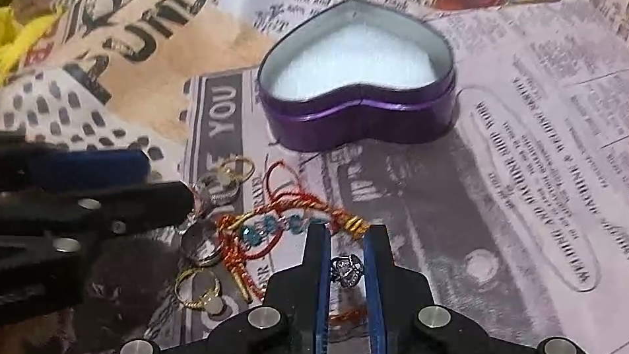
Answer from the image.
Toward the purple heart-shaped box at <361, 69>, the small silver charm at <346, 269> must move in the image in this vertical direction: up.
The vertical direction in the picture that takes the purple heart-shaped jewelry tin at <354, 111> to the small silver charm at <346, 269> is down.
